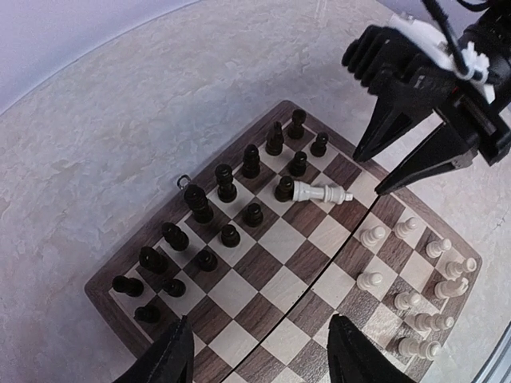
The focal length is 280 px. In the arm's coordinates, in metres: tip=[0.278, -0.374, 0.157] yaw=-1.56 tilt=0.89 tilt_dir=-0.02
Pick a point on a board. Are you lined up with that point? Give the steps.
Board: at (259, 311)
Going straight down, the gripper lands at: (254, 322)
Error right in the image ≈ 0.004 m
Error up in the image ≈ 0.010 m
Image right, in the arm's axes = (cos(yaw), sin(yaw)) = (cos(-1.56), sin(-1.56)) = (0.011, -1.000)
Image up, in the arm's axes = (-sin(yaw), cos(yaw)) = (1.000, 0.011)
Move = error right × image right + error up × image up = 0.004 × (0.011, -1.000) + 0.010 × (1.000, 0.011) = (0.010, -0.004) m
Goal = tip + move = (0.278, -0.374) + (0.010, -0.004) = (0.288, -0.378) m
Distance to move = √(0.010² + (-0.004)²) = 0.011 m
Lined up (within 0.02 m)? 0.011 < 0.02, so yes
